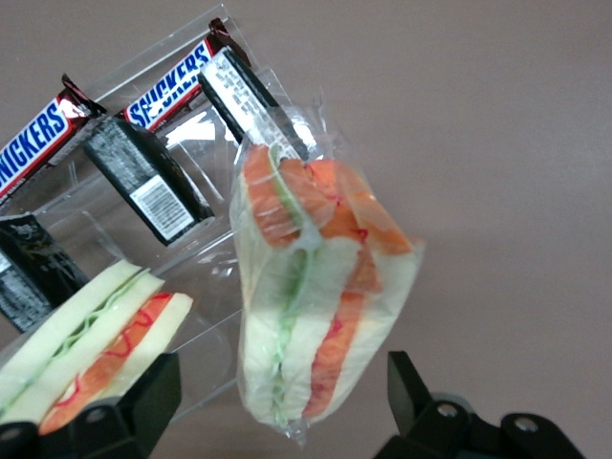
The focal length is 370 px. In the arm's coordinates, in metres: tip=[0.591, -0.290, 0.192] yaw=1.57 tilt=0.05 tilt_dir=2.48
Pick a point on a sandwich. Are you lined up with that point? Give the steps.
Sandwich: pixel (330, 265)
Where the gripper would land: (287, 356)
Gap right in the picture ≈ 0.016 m
Gap up in the picture ≈ 0.046 m
Picture right, in the arm's axes = (cos(yaw), sin(yaw)) = (cos(1.57), sin(1.57)) = (0.001, 1.000)
Picture up, in the arm's axes = (-sin(yaw), cos(yaw)) = (-1.000, 0.001)
Move = gap right × picture right + gap up × picture up = 0.016 × (0.001, 1.000) + 0.046 × (-1.000, 0.001) = (-0.046, 0.016) m
Goal = tip + move = (0.591, -0.290) + (-0.046, 0.016) = (0.545, -0.274) m
Distance to move = √((-0.046)² + 0.016²) = 0.049 m
Lined up (within 0.02 m)? 0.049 ≥ 0.02, so no
